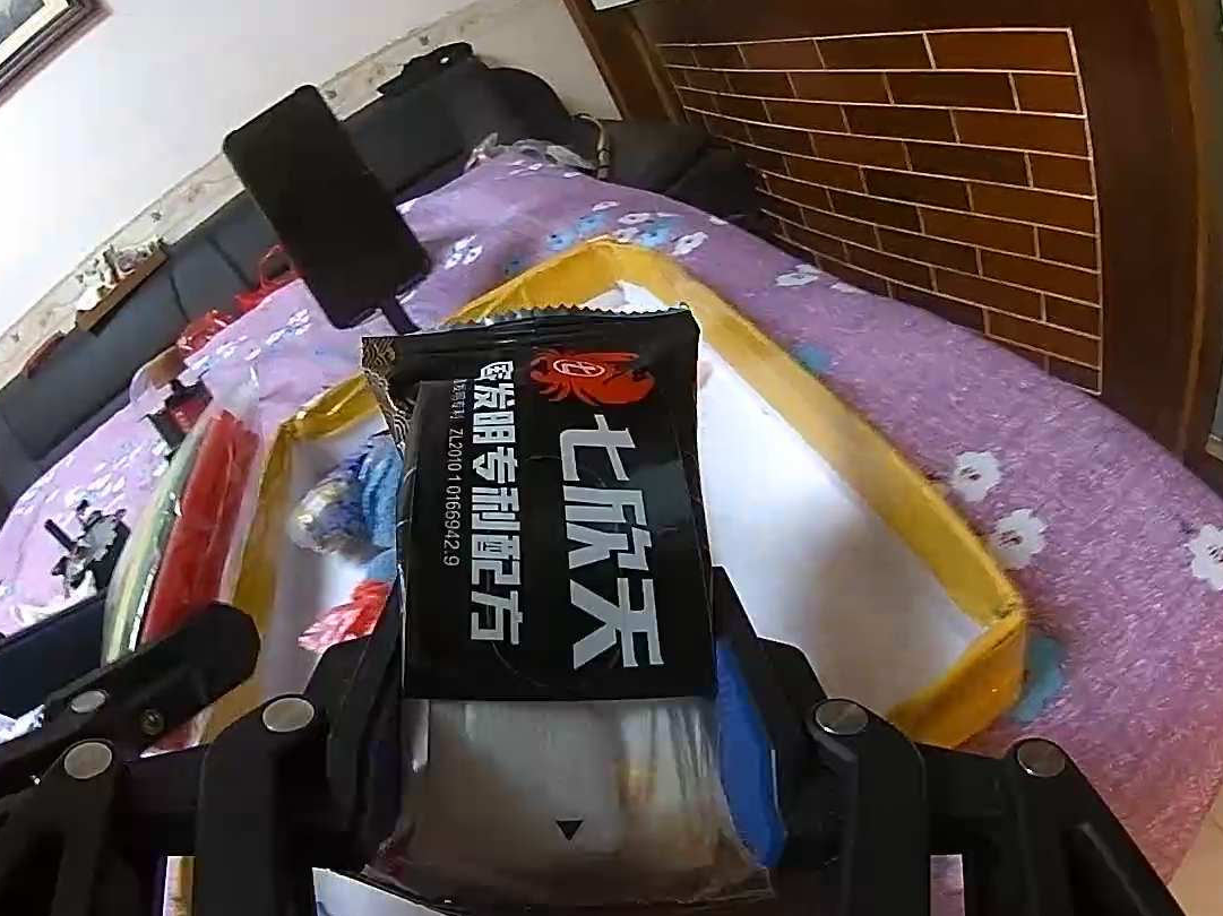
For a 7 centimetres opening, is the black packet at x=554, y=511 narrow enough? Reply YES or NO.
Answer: YES.
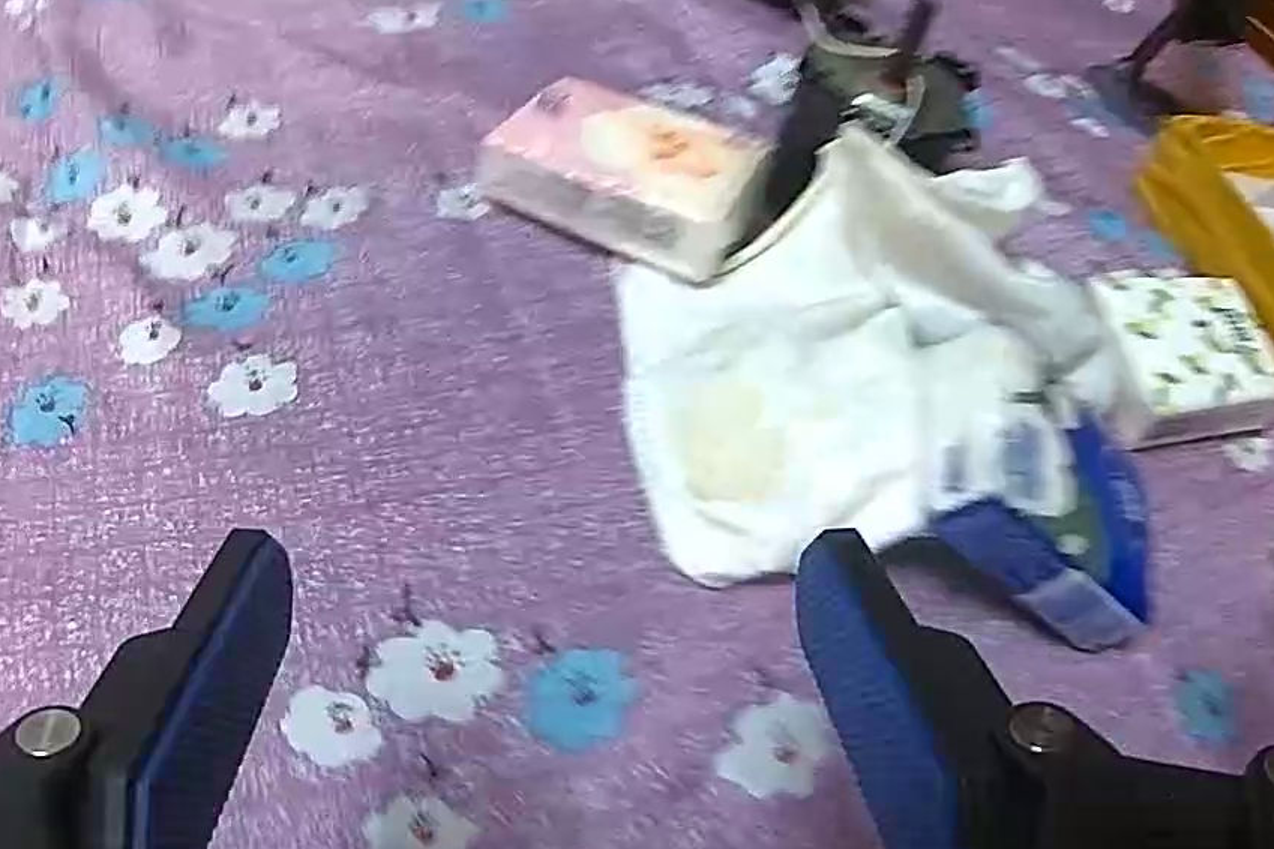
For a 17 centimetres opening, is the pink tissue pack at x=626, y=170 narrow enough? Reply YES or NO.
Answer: YES.
